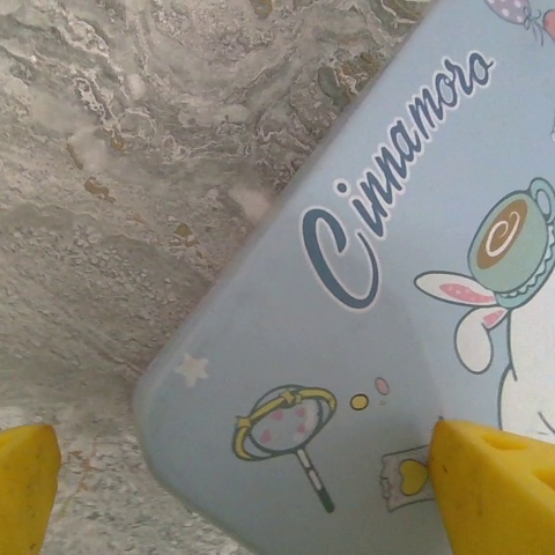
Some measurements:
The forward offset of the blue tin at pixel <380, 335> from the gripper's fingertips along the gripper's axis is 1.4 cm.
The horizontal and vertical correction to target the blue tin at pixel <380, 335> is 3.0 cm right and 1.9 cm up.
